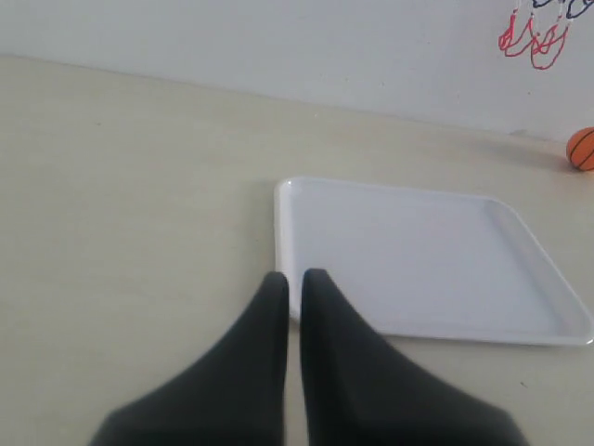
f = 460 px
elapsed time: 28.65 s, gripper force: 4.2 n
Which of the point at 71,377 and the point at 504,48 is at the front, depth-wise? The point at 71,377 is closer.
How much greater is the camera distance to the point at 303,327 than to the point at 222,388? Close to 4.4 cm.
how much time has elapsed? 28.65 s
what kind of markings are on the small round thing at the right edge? it has dark curved lines across it, like the seams on a basketball.
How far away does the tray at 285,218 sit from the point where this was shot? Depth: 43.0 cm.
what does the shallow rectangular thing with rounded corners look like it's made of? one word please plastic
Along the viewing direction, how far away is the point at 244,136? It's roughly 55.4 cm from the lens.
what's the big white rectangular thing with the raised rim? it's a shallow white tray, and it looks empty.
